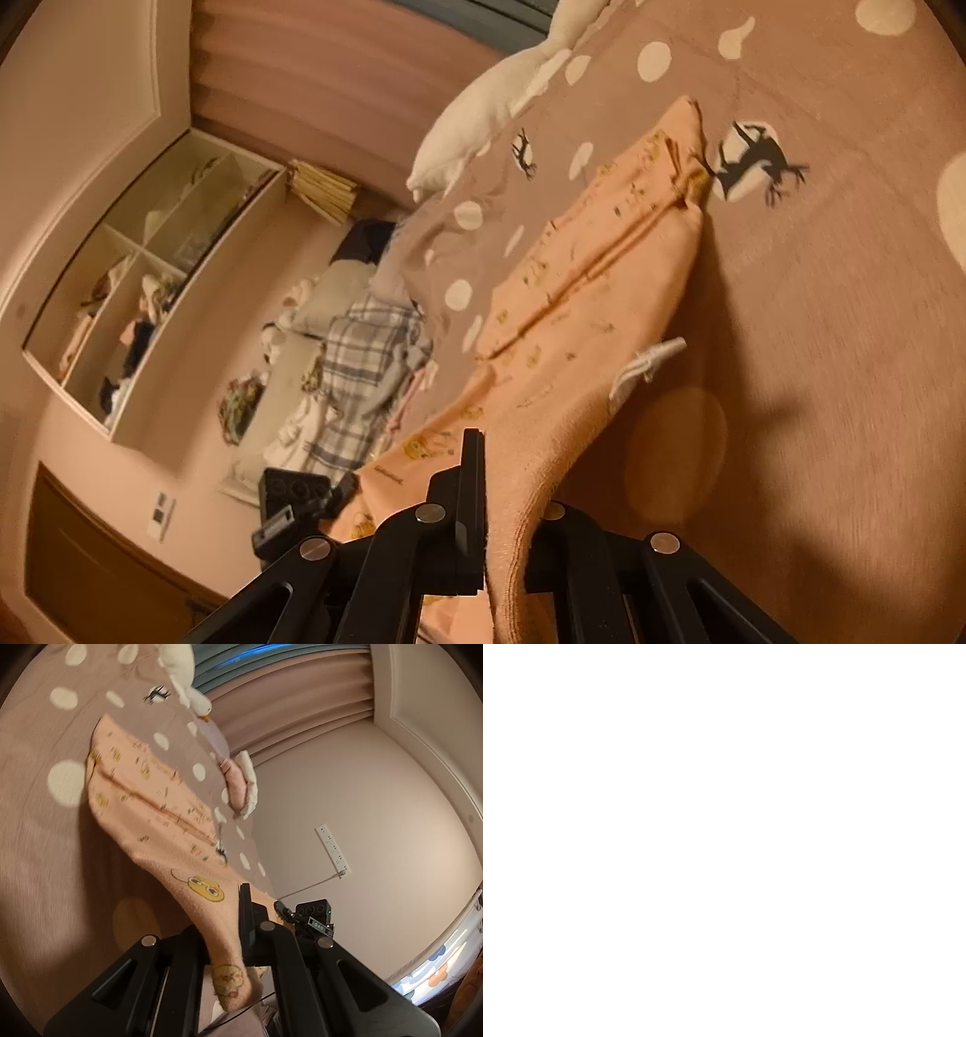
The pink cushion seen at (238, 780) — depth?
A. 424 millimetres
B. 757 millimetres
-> B
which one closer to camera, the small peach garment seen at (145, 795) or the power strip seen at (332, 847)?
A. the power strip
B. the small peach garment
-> B
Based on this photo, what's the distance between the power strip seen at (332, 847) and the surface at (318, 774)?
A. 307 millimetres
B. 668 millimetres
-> B
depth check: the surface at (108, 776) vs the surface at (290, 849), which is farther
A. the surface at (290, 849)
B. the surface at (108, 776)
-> A
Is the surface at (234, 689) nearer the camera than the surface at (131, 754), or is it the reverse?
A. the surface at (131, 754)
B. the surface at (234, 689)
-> A
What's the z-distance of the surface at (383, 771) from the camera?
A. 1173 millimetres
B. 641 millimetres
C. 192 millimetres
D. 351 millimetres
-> A
